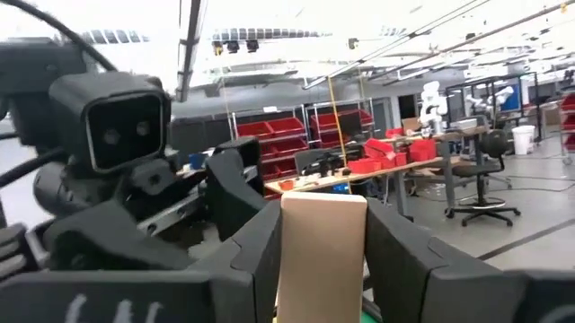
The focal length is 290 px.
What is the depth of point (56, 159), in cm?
19.7
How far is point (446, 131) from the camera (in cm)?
301.1
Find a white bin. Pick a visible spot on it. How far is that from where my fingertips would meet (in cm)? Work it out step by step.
Where the fingertips would meet: at (316, 213), depth ~ 10.9 cm
White bin: at (524, 133), depth ~ 488.6 cm
Forward = object depth - fingertip depth = 488.6 - 10.9 = 477.7 cm
Right of the fingertips ~ 398.0 cm
Down from the fingertips ~ -53.0 cm
Straight-line distance = sqrt(forward**2 + right**2 + down**2) = sqrt(477.7**2 + 398.0**2 + (-53.0)**2) = 624.0 cm
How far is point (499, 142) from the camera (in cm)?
294.8
